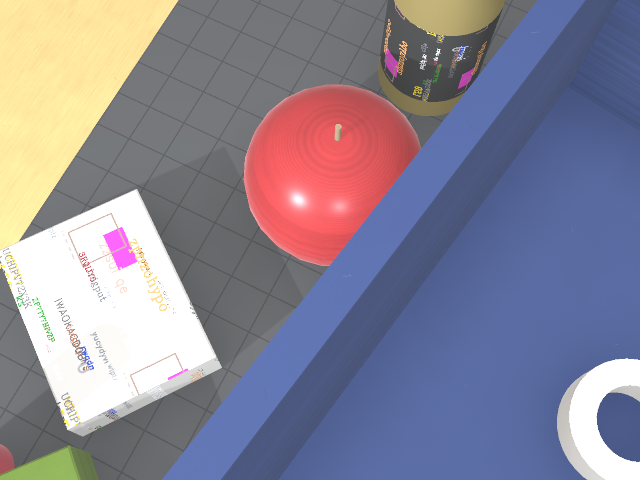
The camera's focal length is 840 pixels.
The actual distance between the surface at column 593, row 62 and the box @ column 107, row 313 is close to 10.1 inches.
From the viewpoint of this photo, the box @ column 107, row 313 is 14.3 inches away.
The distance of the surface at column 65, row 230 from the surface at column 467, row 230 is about 7.4 inches.
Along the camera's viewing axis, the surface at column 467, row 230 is 15.8 inches out.
